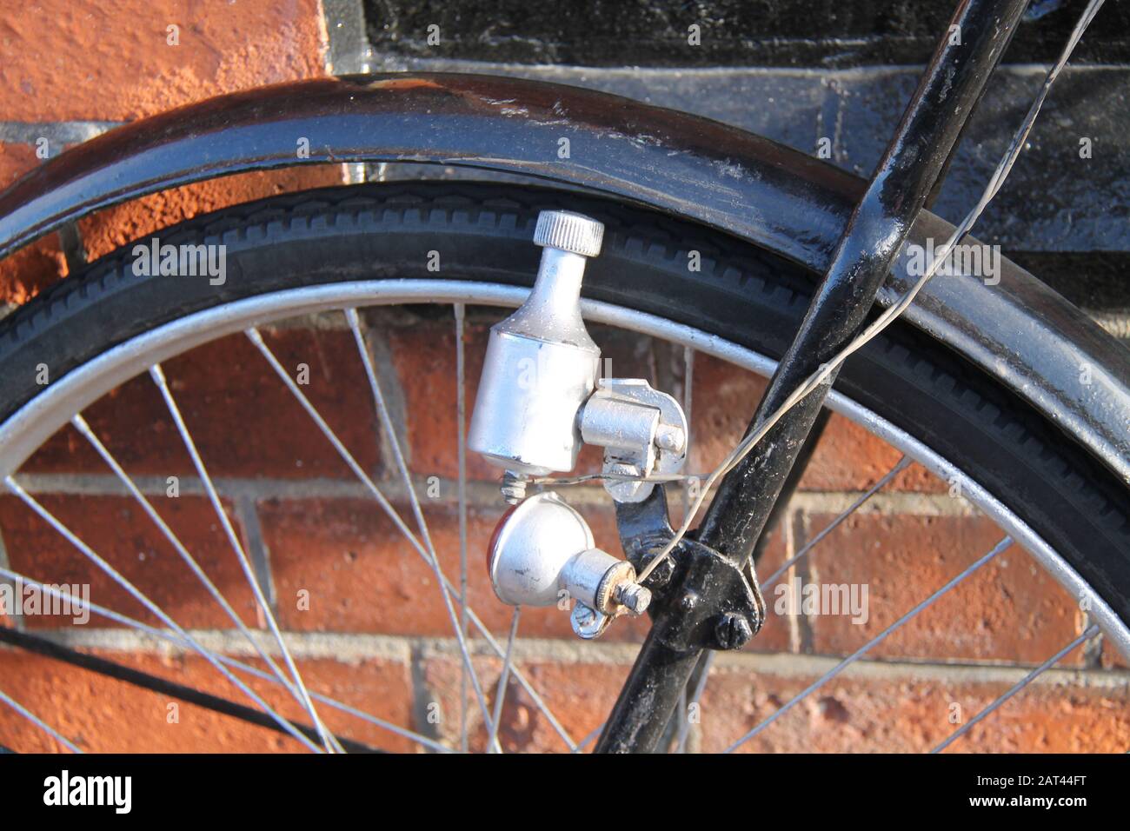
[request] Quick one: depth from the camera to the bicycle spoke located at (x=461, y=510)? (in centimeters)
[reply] 60.5
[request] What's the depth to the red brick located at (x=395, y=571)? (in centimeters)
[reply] 71.4
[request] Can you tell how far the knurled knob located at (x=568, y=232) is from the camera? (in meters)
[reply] 0.488
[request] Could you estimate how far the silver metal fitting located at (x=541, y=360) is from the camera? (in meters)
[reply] 0.478
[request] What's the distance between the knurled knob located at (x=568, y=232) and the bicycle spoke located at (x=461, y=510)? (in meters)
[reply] 0.158
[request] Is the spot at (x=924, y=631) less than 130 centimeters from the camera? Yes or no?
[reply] yes
